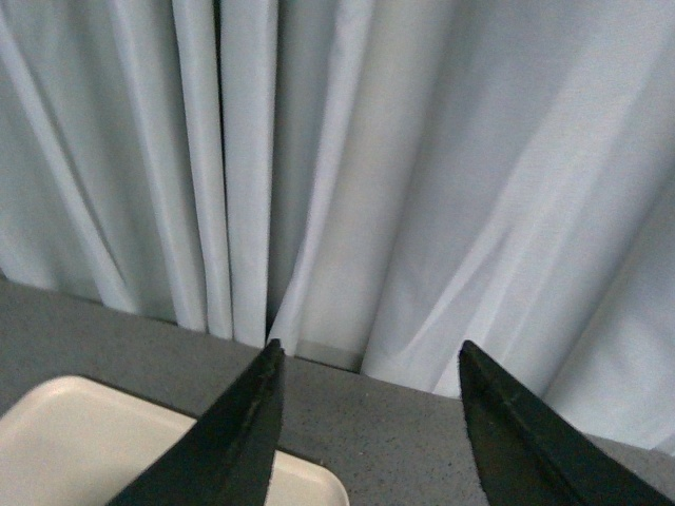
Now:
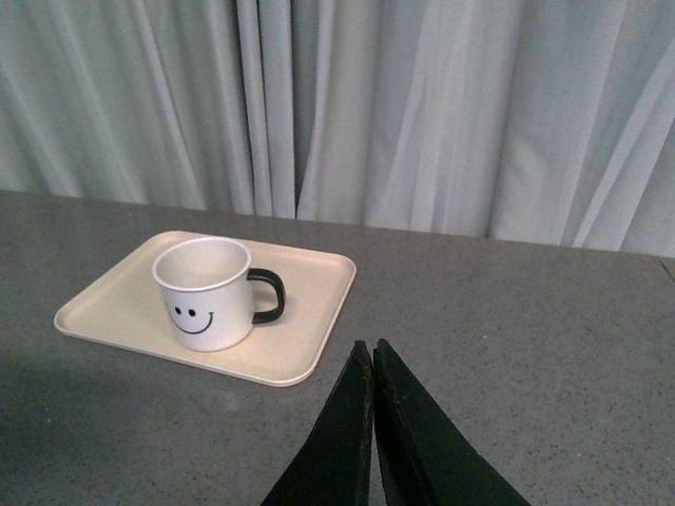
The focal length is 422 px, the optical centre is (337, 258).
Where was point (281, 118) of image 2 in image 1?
[248, 231]
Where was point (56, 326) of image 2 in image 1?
out of view
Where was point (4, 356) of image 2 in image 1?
out of view
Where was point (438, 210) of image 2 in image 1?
hidden
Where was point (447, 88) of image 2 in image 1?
[536, 238]
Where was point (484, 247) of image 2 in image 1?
hidden
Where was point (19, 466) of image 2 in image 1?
out of view
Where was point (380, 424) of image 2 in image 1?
on the gripper
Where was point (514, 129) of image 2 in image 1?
[630, 307]
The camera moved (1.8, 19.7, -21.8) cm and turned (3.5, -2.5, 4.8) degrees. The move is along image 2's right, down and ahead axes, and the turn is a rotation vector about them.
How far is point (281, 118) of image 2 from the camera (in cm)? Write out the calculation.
Match in image 1: (248, 231)
Lens distortion: small
Corrected for the turn = (248, 231) rotated by (-3.5, 2.5, -4.8) degrees = (266, 264)
Parallax in y = 264 − 118 = 146 px
Pixels from centre = 264 − 258 = 6 px
Depth = (focal length × move down − pixels from centre × move ahead) ÷ parallax = (422 × 19.7 − 6 × (-21.8)) ÷ 146 = (8313.4 − (-130.8)) ÷ 146 = 8444.2 ÷ 146 = 57.8 cm
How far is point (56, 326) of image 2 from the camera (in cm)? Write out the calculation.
Match in image 1: out of view, so can't triangulate
Depth ≈ 44.9 cm
